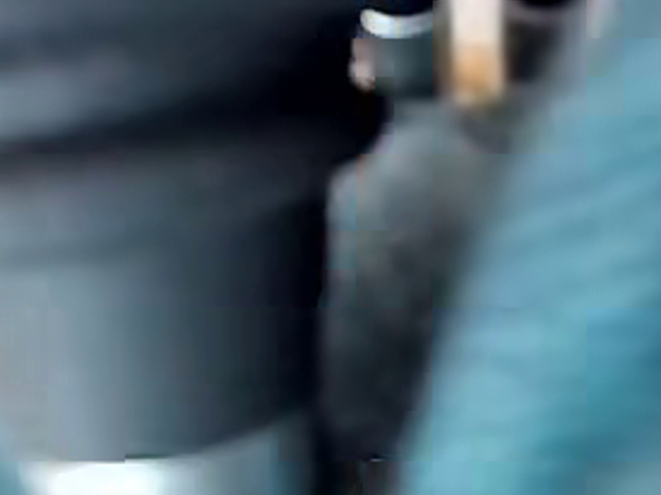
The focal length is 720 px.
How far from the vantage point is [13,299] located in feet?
0.266

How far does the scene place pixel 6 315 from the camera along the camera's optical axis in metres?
0.079

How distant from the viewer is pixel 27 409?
0.081m

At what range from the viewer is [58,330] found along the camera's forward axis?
0.092 metres

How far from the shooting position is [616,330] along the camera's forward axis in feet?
0.279

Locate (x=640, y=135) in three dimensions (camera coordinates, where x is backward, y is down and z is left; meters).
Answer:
(-0.094, -0.015, -0.042)

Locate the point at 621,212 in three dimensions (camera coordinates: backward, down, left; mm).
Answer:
(-88, -4, -37)

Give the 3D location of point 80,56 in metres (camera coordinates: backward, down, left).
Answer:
(-0.101, -0.025, 0.032)

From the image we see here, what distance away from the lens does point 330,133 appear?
95 millimetres

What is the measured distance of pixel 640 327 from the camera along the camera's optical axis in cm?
8.5

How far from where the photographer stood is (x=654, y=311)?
88 millimetres

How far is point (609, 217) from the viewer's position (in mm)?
88

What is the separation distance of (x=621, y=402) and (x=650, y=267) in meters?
0.019
